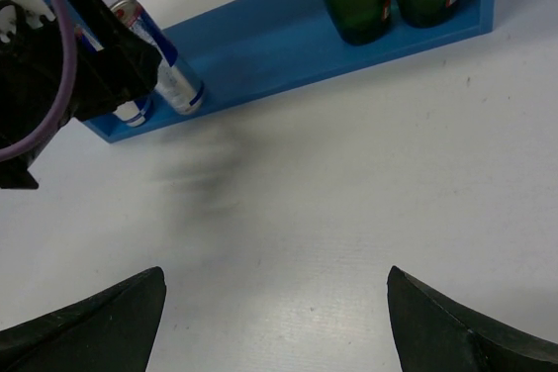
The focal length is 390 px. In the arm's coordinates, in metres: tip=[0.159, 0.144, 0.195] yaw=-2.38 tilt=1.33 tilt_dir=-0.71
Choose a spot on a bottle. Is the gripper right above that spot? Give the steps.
Bottle: at (360, 18)
Going straight down, the gripper lands at: (377, 348)
Gap right in the image: about 0.023 m (measured in the arm's xy plane; from this camera angle, the point appears left of the landing spot)
Gap up in the image: about 0.329 m
Image right, in the arm's axes = (cos(yaw), sin(yaw)) = (cos(-2.38), sin(-2.38)) = (-0.724, -0.690)
Image up, in the arm's axes = (-sin(yaw), cos(yaw)) = (0.690, -0.724)
Move = gap right * image right + gap up * image up = 0.023 * (-0.724, -0.690) + 0.329 * (0.690, -0.724) = (0.210, -0.254) m
Goal = tip + move = (0.159, 0.144) + (0.210, -0.254) = (0.369, -0.110) m
Length of the move = sqrt(0.210^2 + (-0.254)^2) = 0.330 m
Lined up (within 0.02 m)? 0.330 >= 0.02, so no
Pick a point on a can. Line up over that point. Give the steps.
Can: at (179, 85)
Going straight down, the gripper lands at: (377, 348)
Gap right in the image: about -0.198 m
Gap up in the image: about 0.310 m
Image right, in the arm's axes = (cos(yaw), sin(yaw)) = (cos(-2.38), sin(-2.38)) = (-0.724, -0.690)
Image up, in the arm's axes = (-sin(yaw), cos(yaw)) = (0.690, -0.724)
Move = gap right * image right + gap up * image up = -0.198 * (-0.724, -0.690) + 0.310 * (0.690, -0.724) = (0.357, -0.088) m
Goal = tip + move = (0.159, 0.144) + (0.357, -0.088) = (0.516, 0.056) m
Length of the move = sqrt(0.357^2 + (-0.088)^2) = 0.368 m
Lined up to begin with (within 0.02 m)? 0.368 >= 0.02, so no
